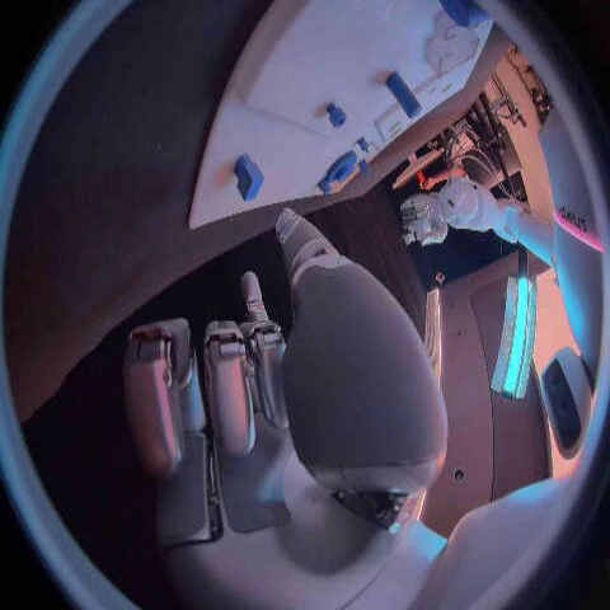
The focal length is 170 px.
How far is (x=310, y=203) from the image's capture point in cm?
39.8

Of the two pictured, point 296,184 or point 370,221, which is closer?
point 296,184

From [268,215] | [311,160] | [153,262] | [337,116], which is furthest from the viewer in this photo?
[268,215]

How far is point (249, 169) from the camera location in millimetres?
112

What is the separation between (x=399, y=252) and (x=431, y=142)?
1.159 m

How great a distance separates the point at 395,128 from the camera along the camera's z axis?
209mm

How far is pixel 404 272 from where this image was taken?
1.894 meters

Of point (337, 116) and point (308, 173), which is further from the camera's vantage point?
point (308, 173)

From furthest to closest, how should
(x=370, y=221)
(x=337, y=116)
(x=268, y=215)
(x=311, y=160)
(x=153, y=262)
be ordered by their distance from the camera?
(x=370, y=221) → (x=268, y=215) → (x=311, y=160) → (x=153, y=262) → (x=337, y=116)

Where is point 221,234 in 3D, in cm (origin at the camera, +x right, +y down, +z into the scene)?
(-11.3, -8.2, 22.2)

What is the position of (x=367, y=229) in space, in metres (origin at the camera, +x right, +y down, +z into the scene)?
(0.626, -0.568, 1.452)

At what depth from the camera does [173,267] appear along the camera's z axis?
18.3cm

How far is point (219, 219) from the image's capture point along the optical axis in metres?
0.181

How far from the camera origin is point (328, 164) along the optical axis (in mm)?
229

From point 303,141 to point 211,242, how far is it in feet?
0.522

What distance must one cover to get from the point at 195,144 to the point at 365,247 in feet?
4.577

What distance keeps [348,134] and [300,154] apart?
0.254ft

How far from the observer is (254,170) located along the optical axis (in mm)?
114

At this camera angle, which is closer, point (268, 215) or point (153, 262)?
point (153, 262)

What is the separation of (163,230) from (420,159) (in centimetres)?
182.0

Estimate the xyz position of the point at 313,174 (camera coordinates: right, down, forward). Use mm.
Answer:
(20, -162, 233)

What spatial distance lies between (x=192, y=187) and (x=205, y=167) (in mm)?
23

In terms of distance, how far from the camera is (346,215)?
4.062 ft
